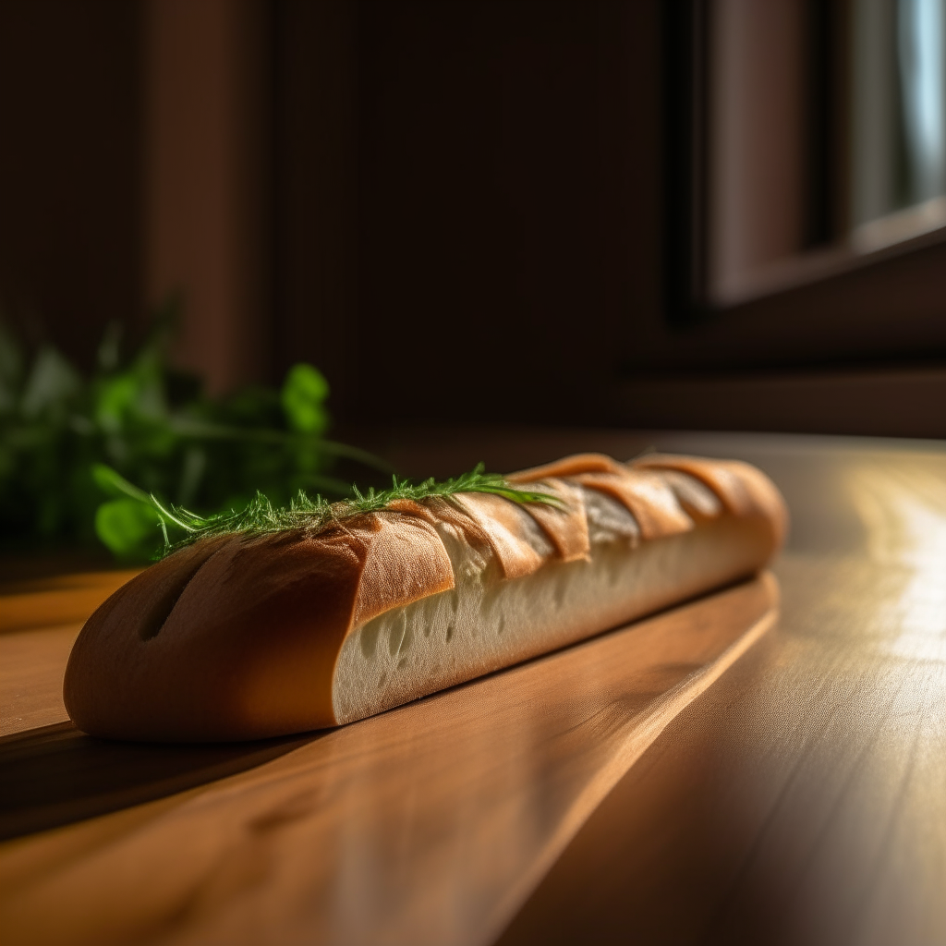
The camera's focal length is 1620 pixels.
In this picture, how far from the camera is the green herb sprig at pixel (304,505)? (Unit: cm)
53.6
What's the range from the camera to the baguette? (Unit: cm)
50.5
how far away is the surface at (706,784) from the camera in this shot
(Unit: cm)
44.7
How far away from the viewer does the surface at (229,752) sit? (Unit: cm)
47.4
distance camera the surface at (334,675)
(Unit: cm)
48.7
